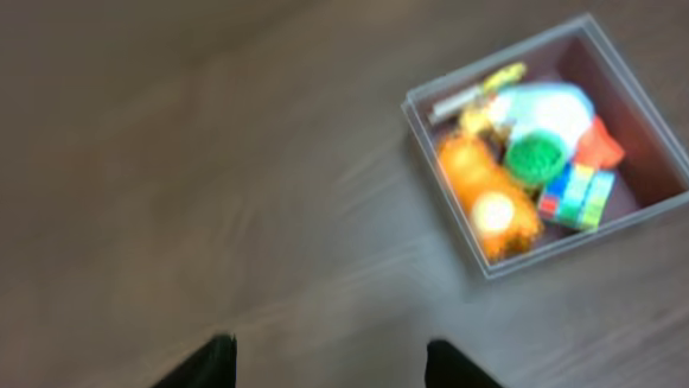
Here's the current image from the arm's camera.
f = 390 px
How far would my fingertips travel in a straight line to get to the orange toy located at [499, 209] in inches? No need to be exact. Just the number. -> 13
To center the gripper on the colour cube, go left or right? -> right
Advance the TCP 4.9 in along its approach direction: would it remain short of the colour cube? -> Yes.
